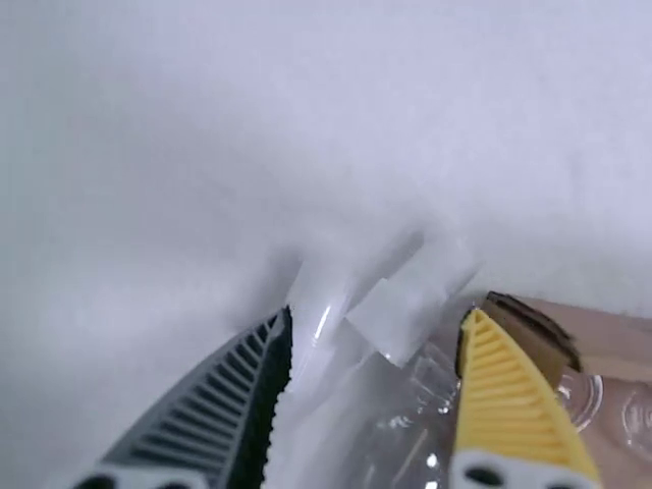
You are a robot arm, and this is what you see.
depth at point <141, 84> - 132 mm
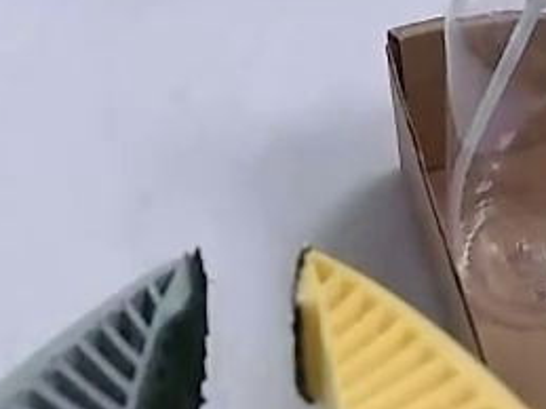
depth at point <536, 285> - 224 mm
